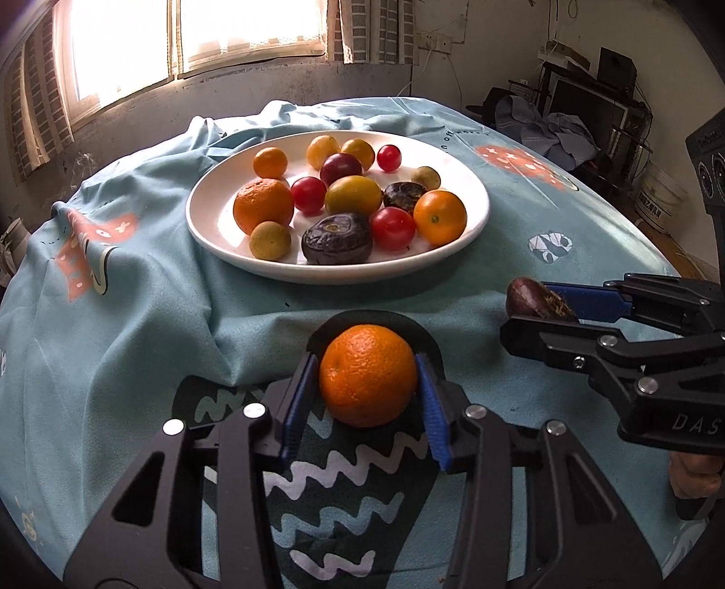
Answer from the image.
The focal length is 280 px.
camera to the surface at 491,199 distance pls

~24.6 cm.

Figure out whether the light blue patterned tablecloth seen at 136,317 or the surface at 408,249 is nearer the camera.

The light blue patterned tablecloth seen at 136,317.

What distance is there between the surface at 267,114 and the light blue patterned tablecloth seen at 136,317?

~48.6 cm.

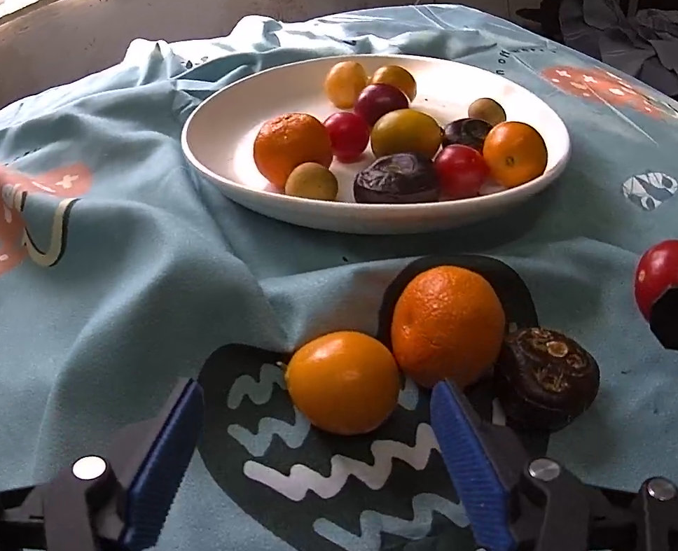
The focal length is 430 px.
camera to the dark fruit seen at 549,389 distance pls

~13.0 cm.

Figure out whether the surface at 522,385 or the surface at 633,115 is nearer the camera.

The surface at 522,385.

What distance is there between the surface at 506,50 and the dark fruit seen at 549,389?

~42.6 cm.

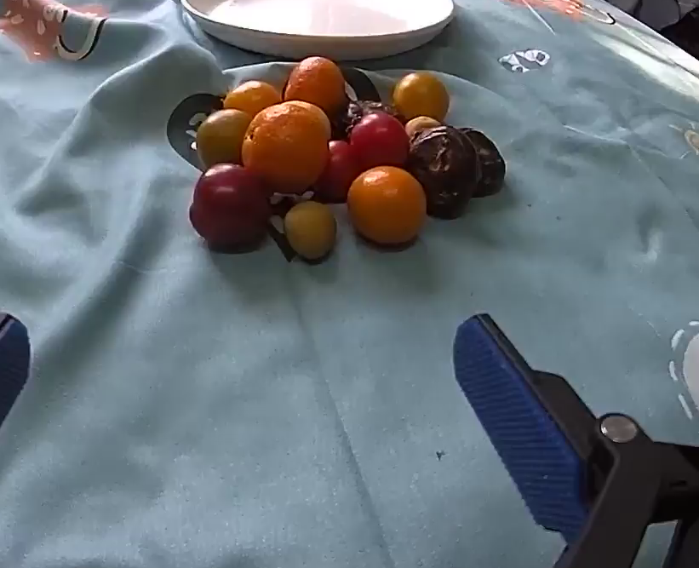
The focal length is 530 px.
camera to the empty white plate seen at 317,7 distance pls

~46.3 cm.

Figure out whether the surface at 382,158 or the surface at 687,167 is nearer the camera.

The surface at 382,158.

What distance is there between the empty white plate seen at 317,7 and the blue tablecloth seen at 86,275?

~37.3 cm.

